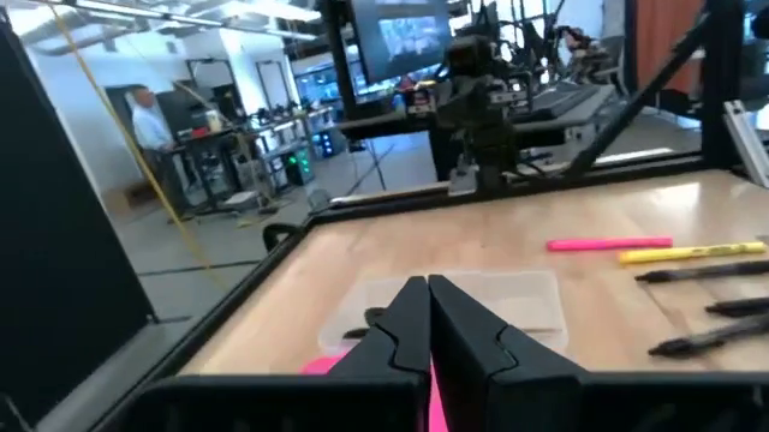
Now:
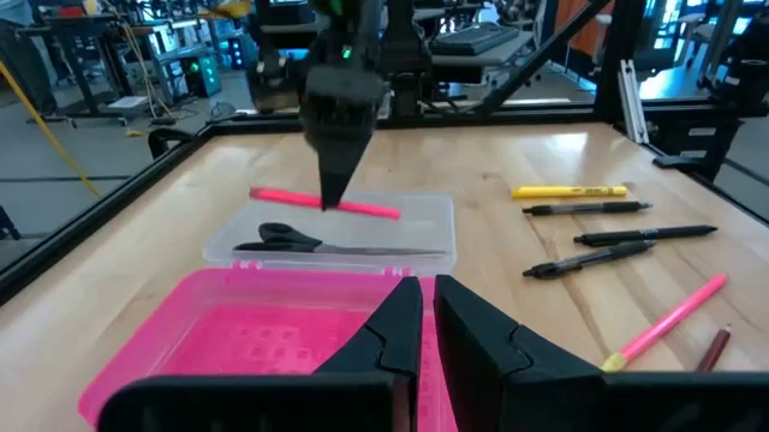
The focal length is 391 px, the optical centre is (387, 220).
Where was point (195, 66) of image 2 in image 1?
[292, 160]
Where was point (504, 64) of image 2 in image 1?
[587, 121]
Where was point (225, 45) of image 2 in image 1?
[316, 137]
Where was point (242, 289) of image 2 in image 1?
hidden
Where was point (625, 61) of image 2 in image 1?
[730, 103]
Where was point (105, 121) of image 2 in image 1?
[222, 216]
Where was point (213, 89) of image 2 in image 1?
[308, 177]
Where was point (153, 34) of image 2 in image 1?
[259, 138]
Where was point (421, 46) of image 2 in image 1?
[501, 118]
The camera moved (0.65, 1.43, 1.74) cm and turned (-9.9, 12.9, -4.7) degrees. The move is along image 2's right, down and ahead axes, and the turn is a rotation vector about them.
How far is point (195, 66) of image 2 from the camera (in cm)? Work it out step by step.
Match in image 1: (292, 160)
Lens distortion: small
Without the rotation = (292, 160) rotated by (9.9, -12.9, 4.7) degrees = (193, 67)
Parallax in x = 193 - 195 = -2 px, too small to triangulate
Estimated depth ≈ 406.4 cm
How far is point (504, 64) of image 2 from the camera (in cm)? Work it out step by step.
Match in image 1: (587, 121)
Lens distortion: small
Without the rotation = (587, 121) rotated by (9.9, -12.9, 4.7) degrees = (503, 70)
Parallax in y = 70 - 64 = 6 px, too small to triangulate
Estimated depth ≈ 101.6 cm
